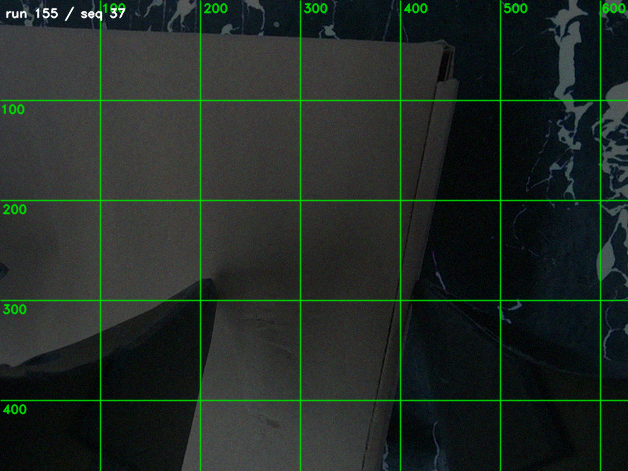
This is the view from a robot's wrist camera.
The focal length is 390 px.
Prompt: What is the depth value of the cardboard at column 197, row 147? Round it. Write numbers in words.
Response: Fifteen centimetres

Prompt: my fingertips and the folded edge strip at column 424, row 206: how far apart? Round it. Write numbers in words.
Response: Five centimetres

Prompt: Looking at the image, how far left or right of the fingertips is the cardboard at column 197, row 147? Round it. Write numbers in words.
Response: Four centimetres left

